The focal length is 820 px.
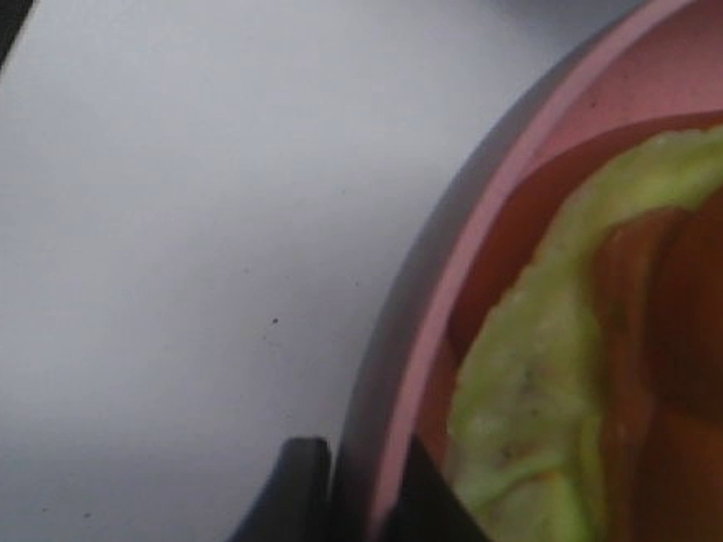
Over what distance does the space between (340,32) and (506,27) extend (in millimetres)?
65

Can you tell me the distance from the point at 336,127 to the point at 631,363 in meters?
0.16

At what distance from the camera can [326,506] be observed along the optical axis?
10.0cm

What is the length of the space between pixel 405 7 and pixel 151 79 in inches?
3.47

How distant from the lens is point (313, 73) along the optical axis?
25.9cm

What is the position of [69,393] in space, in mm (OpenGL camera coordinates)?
(-84, -35, -235)

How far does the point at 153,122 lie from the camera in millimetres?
237

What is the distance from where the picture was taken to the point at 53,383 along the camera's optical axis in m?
0.23

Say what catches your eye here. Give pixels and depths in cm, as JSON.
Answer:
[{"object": "sandwich", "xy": [608, 398], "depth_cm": 12.6}, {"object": "pink plate", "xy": [510, 168], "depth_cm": 11.0}]

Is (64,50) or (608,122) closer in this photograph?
(608,122)

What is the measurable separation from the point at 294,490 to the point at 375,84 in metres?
0.19

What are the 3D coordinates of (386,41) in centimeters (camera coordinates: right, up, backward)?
(0.8, 7.5, -26.9)

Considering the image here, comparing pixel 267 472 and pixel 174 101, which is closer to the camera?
pixel 174 101

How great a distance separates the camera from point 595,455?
0.12m

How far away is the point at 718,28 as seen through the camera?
0.475ft

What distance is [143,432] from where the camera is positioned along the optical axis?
247mm

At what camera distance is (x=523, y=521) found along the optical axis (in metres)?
0.12

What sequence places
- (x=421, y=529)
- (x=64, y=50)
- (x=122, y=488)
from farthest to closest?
(x=122, y=488), (x=64, y=50), (x=421, y=529)
